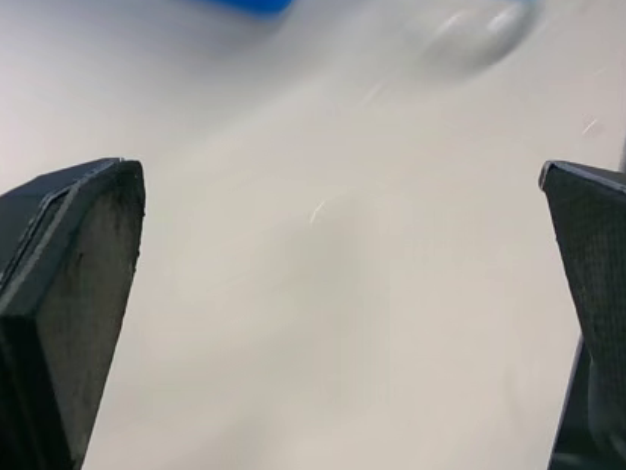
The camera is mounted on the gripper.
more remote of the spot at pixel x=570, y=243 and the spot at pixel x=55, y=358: The spot at pixel x=570, y=243
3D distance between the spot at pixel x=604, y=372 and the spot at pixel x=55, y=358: 0.07 meters
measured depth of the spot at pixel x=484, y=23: 0.21 meters
